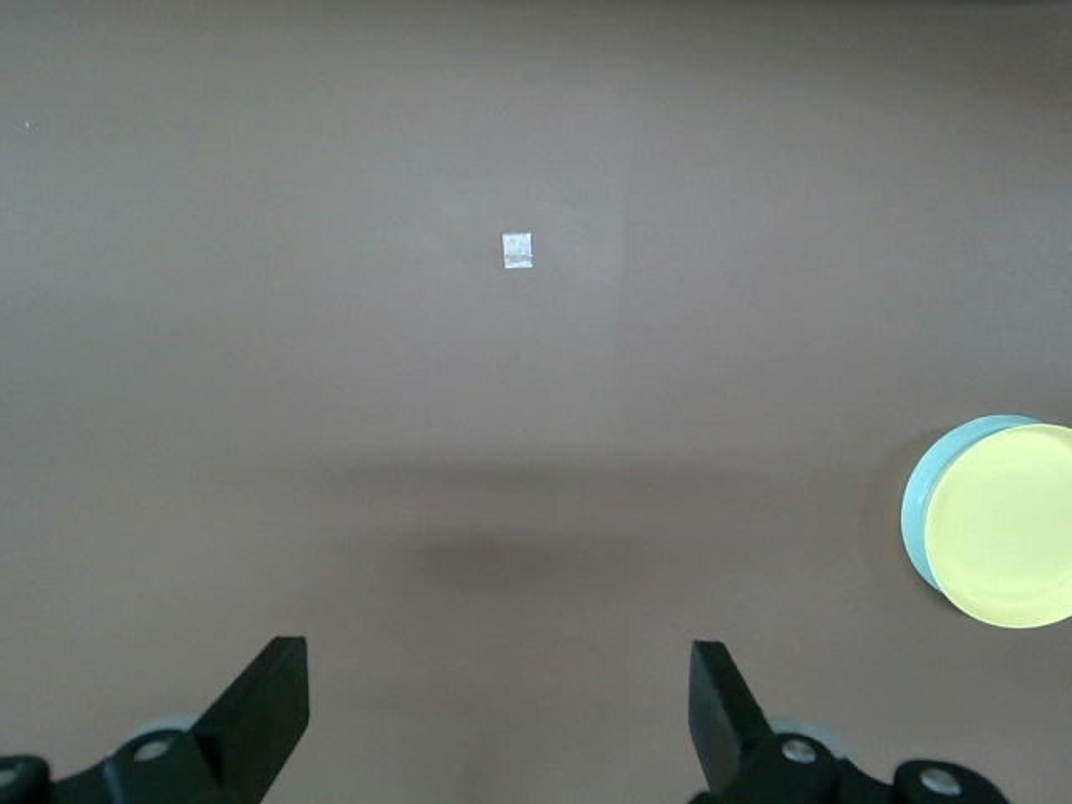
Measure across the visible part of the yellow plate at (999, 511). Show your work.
Real span ≈ 17.8 cm
Edge pixels: (998, 432), (998, 625)
Span in pixels = 625 - 432 = 193 px
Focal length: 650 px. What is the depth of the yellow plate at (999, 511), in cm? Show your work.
Depth = focal length × real span / span in pixels = 650 × 17.8 / 193 = 59.9 cm
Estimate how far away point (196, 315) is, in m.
0.567
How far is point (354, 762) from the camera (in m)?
0.618
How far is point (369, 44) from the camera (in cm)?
54.1
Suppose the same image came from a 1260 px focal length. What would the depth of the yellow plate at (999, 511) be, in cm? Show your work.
Depth = focal length × real span / span in pixels = 1260 × 17.8 / 193 = 116.2 cm
